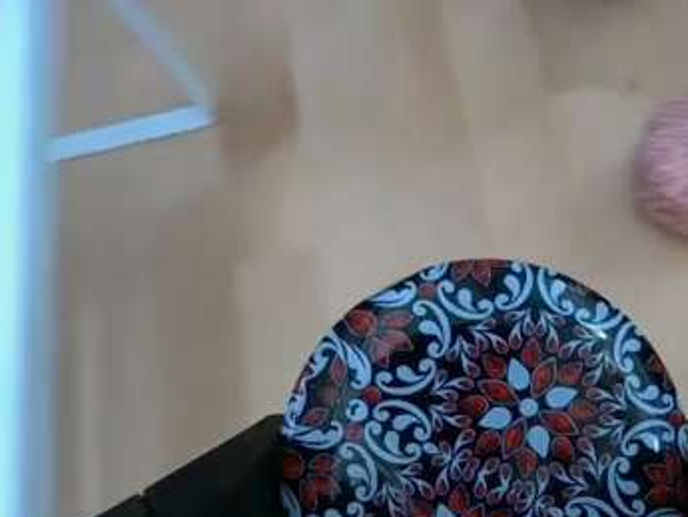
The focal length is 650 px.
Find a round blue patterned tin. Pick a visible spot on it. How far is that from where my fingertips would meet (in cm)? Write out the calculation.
Where the fingertips would meet: at (476, 447), depth ≈ 11.0 cm
Round blue patterned tin: at (487, 440), depth ≈ 9.2 cm
Ahead = object depth - fingertip depth = 9.2 - 11.0 = -1.8 cm
Right of the fingertips ≈ 0.0 cm
Down from the fingertips ≈ -0.4 cm
Straight-line distance = √(ahead² + right² + down²) = √((-1.8)² + 0.0² + (-0.4)²) = 1.8 cm
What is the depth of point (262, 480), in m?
0.09
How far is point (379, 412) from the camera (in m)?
0.09
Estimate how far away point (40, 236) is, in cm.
19.6
